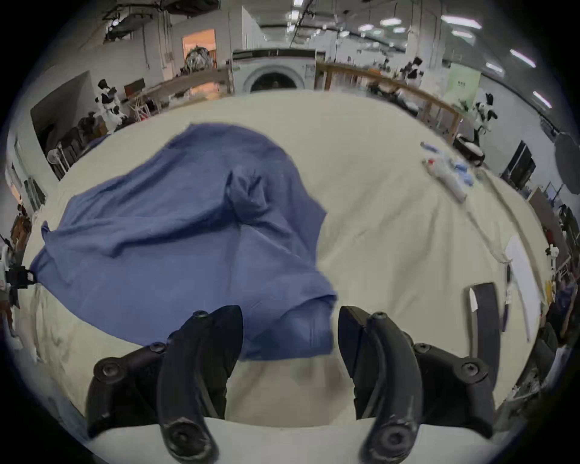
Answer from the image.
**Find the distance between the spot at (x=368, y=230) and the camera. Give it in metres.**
0.181 metres.

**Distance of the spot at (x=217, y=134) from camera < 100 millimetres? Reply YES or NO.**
NO.

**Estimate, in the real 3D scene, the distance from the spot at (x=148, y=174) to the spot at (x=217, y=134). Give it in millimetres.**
135 millimetres.

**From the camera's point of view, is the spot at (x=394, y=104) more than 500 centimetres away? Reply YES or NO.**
NO.

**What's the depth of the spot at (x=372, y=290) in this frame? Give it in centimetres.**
14.3 centimetres.

